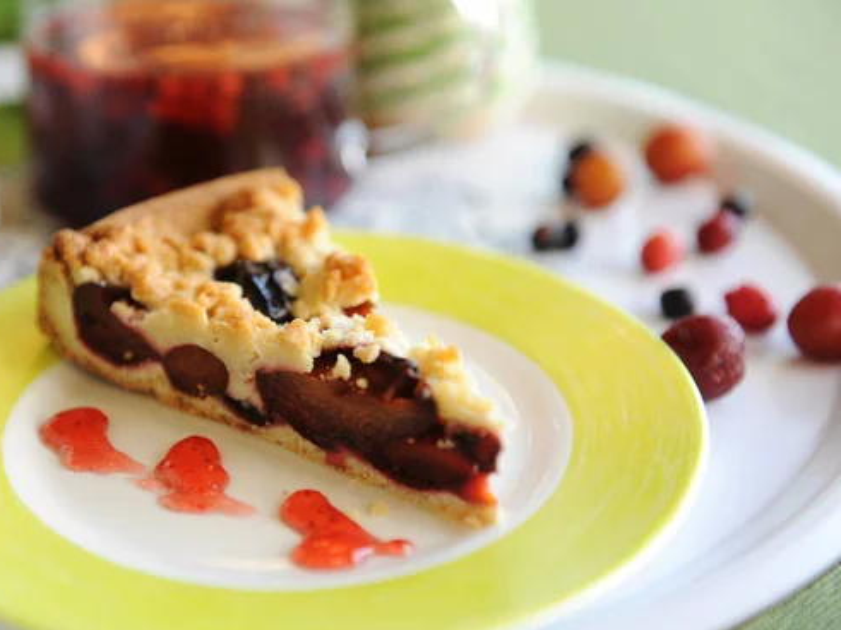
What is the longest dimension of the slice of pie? 13.3 cm end to end.
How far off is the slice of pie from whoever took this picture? Roughly 47.2 cm from the viewpoint.
